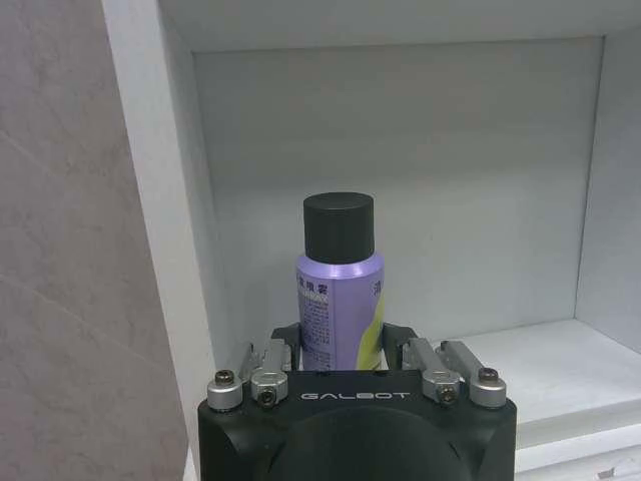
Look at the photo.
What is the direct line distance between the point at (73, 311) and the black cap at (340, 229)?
It's about 19.2 cm.
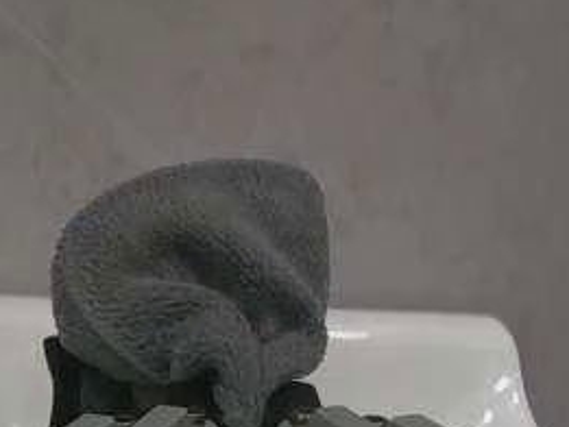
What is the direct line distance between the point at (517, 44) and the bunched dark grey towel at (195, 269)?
It's about 22.4 cm.
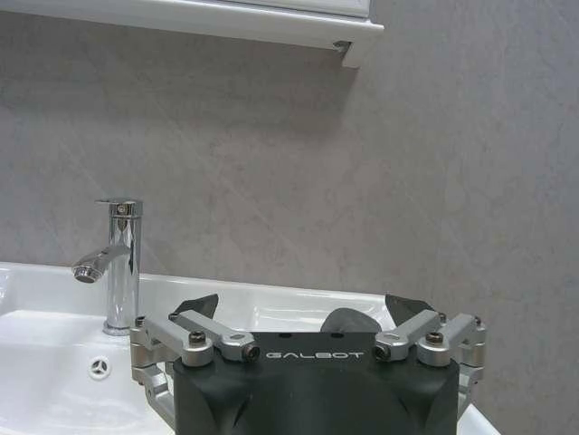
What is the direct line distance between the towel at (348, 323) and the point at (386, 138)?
It's about 30.6 cm.
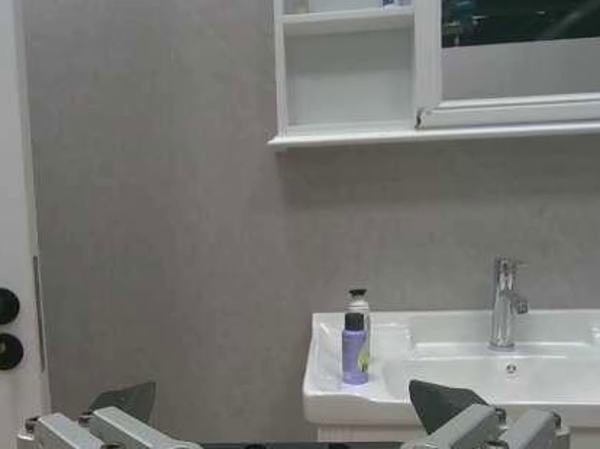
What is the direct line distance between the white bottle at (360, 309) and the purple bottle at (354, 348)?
It's about 12.8 cm.
